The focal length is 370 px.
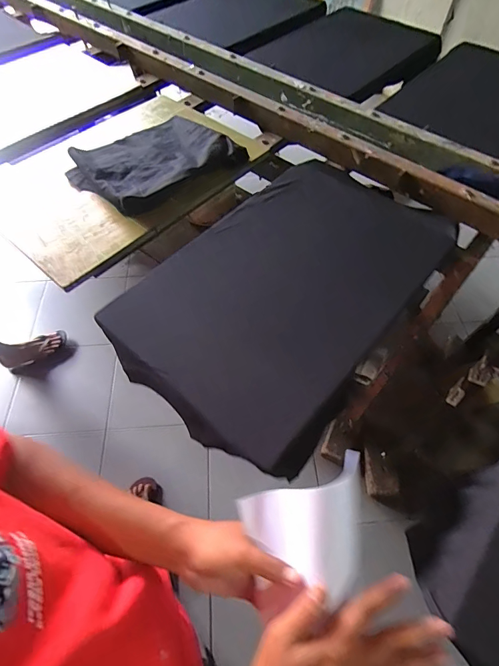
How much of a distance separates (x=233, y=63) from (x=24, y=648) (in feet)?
4.282

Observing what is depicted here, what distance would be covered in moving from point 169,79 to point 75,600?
1.238m

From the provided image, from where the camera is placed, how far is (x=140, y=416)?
146.9 cm

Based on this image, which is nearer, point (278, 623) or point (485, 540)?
point (278, 623)

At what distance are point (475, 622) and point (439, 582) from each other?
5.4 cm

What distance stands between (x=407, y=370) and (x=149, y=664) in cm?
151.0

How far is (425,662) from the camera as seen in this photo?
11.94 inches

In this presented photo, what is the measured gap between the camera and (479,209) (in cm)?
78.7

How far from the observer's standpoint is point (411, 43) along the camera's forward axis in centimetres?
134.6

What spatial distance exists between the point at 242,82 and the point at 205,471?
1.274m

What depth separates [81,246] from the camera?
72.6cm

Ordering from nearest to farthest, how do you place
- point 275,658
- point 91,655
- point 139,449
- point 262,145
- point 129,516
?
1. point 91,655
2. point 275,658
3. point 129,516
4. point 262,145
5. point 139,449

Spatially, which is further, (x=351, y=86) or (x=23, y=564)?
(x=351, y=86)

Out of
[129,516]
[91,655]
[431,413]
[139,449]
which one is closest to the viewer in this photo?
[91,655]

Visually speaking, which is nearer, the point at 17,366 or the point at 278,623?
the point at 278,623

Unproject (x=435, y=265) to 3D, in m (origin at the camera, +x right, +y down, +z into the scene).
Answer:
(0.372, -0.136, 0.746)

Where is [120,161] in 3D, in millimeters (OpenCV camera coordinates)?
(-280, -371, 808)

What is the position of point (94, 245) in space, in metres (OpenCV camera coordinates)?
(-0.304, -0.170, 0.729)

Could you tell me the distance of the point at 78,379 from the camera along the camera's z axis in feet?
5.244

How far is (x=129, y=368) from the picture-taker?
61.3cm

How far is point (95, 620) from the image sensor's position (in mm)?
272

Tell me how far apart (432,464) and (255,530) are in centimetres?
100.5

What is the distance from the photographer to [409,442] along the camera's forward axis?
1189 millimetres
